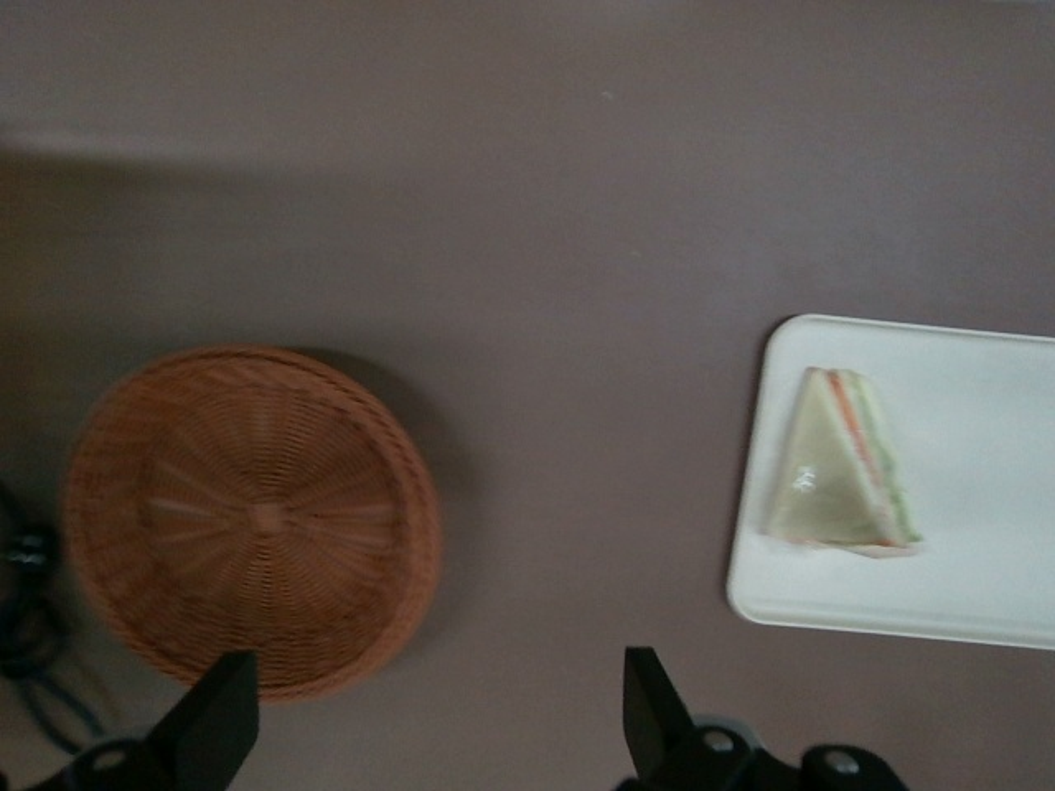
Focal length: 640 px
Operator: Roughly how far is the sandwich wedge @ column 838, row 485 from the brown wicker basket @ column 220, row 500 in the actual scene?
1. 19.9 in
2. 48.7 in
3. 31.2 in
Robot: 1
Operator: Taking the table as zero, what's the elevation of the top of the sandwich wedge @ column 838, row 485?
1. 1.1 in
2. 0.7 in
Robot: 2
